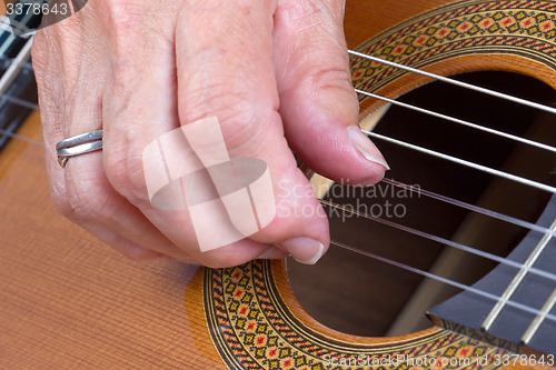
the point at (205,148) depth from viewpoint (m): 0.343
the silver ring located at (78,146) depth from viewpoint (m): 0.386
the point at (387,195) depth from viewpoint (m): 0.513
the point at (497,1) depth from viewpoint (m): 0.458
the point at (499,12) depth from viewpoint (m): 0.454
